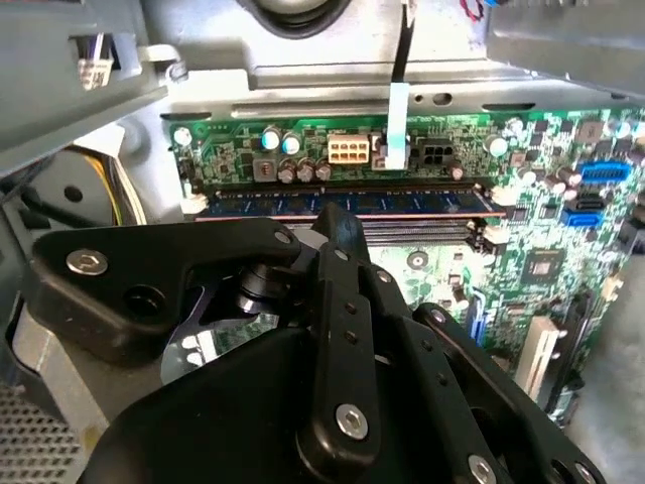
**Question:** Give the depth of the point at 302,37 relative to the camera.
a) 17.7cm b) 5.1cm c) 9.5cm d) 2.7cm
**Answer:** a)

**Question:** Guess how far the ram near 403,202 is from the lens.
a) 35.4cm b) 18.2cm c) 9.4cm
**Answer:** b)

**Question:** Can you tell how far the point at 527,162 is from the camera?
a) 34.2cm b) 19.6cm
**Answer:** b)

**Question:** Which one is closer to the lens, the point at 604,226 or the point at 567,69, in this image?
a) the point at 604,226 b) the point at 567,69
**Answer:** b)

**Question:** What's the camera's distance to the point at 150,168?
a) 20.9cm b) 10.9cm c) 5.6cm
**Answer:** a)

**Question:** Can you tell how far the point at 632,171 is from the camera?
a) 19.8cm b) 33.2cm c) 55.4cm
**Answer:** a)

